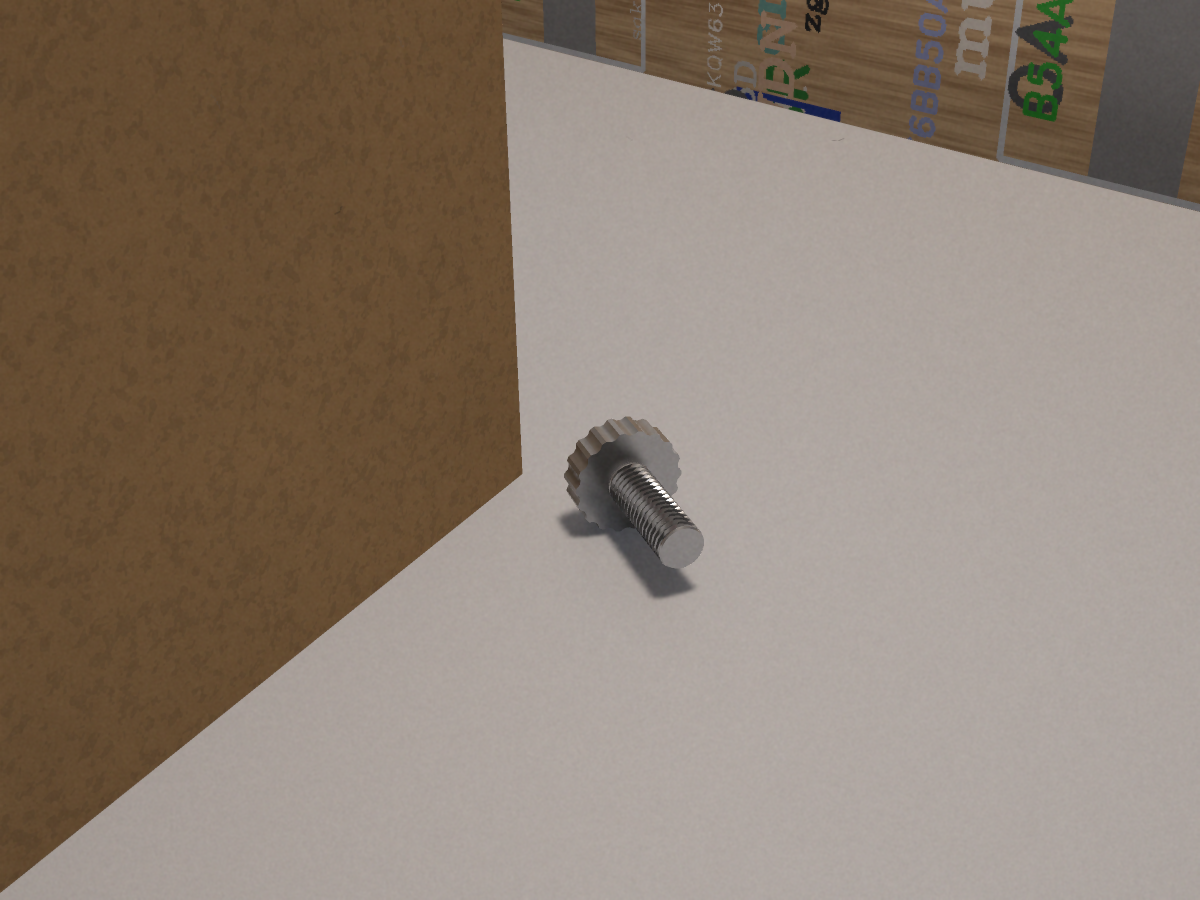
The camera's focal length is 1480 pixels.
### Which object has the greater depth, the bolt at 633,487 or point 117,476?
the bolt at 633,487

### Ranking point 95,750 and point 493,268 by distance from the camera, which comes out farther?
point 493,268

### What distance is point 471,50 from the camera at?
about 0.279 metres

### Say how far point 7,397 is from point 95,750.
about 0.065 metres

